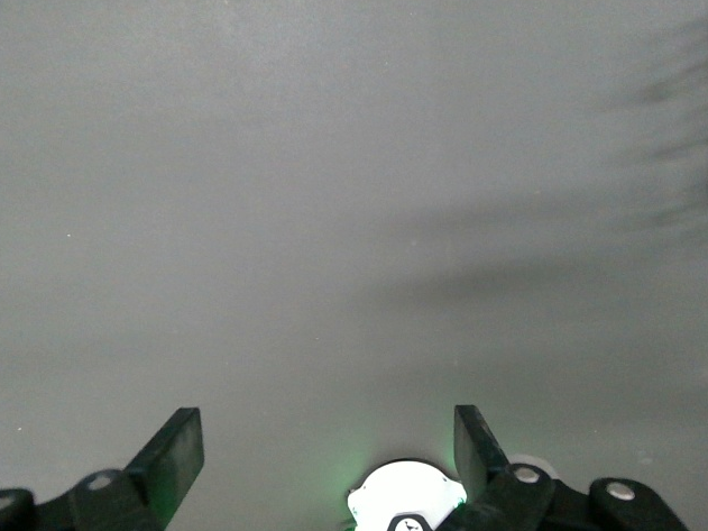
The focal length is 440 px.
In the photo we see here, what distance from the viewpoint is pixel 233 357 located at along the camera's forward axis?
1.970 feet

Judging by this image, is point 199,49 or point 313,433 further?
point 313,433

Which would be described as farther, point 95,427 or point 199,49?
point 95,427

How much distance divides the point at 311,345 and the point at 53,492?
0.508 m

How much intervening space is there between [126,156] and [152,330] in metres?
0.230

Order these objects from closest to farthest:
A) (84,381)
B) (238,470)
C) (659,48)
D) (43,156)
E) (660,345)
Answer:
1. (659,48)
2. (43,156)
3. (660,345)
4. (84,381)
5. (238,470)

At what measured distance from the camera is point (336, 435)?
25.22 inches

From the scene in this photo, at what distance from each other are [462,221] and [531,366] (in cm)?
23.0

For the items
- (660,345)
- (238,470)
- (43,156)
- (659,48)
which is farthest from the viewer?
(238,470)

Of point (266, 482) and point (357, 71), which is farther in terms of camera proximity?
point (266, 482)

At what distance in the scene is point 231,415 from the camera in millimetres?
634

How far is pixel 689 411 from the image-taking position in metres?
0.607

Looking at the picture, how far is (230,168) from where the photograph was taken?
0.515 meters

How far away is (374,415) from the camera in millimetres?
627

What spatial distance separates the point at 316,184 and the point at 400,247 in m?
0.127

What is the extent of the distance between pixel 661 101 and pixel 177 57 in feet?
1.755

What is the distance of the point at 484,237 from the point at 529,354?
18.1 cm

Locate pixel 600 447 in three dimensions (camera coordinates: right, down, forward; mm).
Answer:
(366, 269, 633)

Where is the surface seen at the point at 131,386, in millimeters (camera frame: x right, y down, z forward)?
(-319, 174, 621)

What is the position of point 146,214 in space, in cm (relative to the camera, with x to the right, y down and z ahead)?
(-25.6, -6.2, 53.7)

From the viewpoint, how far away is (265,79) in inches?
18.98

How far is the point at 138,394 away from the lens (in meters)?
0.625

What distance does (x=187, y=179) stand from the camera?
52.1cm
